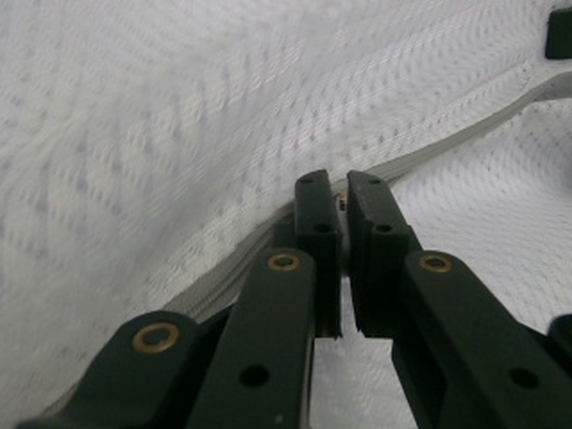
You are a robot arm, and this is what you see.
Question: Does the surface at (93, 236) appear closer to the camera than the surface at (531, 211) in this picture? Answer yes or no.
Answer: Yes

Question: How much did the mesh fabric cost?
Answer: The photo can't show that.

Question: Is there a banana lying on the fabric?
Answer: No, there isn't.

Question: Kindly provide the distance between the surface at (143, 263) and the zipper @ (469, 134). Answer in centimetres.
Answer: 14.7 cm

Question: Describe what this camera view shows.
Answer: A dark two-fingered gripper with brass-coloured rings reaches in from the bottom of the view. Its fingertips are close together over a pale strip that runs diagonally across white mesh fabric. Part of another dark object is visible at the top right edge.

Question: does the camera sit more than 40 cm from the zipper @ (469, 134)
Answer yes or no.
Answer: No

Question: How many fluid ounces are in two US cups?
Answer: 16 fluid ounces.

